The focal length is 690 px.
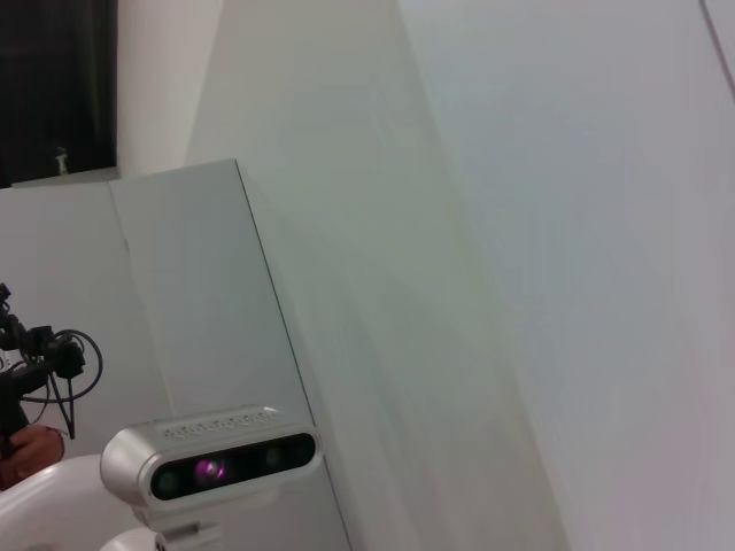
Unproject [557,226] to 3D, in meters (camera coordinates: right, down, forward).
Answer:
(0.173, -0.048, 0.660)

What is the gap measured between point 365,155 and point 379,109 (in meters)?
0.09

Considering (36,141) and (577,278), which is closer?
(577,278)

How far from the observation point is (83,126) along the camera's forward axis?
281.2 centimetres

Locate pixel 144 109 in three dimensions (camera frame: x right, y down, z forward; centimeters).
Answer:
(-76.6, -55.7, 232.5)

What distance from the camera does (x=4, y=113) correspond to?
2.67 metres

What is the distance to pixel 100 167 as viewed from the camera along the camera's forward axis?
290.0 centimetres

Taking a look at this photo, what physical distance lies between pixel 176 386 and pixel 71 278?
0.32m

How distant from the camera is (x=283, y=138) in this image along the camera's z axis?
52.69 inches

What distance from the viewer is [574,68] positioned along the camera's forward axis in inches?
22.51

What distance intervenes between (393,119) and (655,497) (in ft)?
1.91

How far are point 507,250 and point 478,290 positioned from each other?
158 millimetres

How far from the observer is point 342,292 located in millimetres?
1269

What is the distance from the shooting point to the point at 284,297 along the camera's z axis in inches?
60.95

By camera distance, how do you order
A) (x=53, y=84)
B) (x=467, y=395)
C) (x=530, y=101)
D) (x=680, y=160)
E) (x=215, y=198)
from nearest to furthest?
(x=680, y=160), (x=530, y=101), (x=467, y=395), (x=215, y=198), (x=53, y=84)

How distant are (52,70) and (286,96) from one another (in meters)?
1.74

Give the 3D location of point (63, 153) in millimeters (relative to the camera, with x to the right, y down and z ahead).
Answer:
(-1265, -505, 2853)

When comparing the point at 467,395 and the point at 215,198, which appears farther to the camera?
the point at 215,198

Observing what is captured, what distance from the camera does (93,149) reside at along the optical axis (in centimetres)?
287.9

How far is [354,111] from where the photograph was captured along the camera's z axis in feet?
3.50

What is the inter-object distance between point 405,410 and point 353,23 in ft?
2.01

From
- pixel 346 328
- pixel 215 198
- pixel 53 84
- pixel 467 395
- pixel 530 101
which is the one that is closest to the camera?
pixel 530 101
